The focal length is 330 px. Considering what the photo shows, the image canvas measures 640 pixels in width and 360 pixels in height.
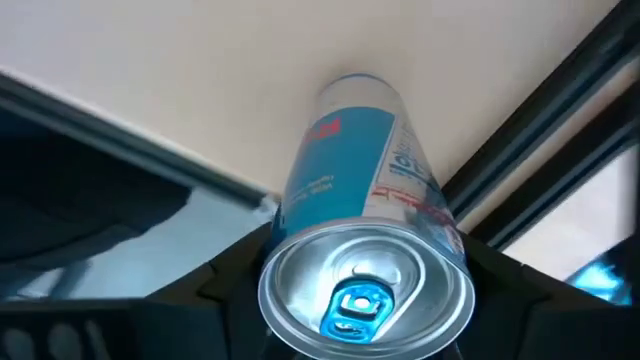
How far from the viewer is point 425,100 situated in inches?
7.33

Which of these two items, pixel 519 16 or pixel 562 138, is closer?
pixel 519 16

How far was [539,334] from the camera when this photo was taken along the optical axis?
5.7cm

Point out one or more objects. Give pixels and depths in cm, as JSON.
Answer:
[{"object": "blue can", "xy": [362, 209], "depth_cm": 6.8}]

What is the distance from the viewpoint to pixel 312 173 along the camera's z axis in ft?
0.280

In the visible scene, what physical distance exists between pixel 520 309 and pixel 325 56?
0.148 m

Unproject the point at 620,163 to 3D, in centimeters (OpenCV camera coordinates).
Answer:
(18.0, -1.1, 19.4)

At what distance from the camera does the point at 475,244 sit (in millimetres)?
87

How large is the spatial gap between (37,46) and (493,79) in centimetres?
24.3

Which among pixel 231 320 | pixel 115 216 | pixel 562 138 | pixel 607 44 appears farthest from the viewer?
pixel 115 216

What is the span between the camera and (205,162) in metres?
0.206

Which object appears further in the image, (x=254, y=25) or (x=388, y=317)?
(x=254, y=25)

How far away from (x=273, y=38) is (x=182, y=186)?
0.382 ft

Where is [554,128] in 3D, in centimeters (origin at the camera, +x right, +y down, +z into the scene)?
(13.4, -3.1, 18.7)

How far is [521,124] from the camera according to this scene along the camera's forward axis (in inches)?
7.37

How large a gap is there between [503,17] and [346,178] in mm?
146

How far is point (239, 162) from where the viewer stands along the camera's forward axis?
0.678 ft

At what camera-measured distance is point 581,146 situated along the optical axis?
19.4cm
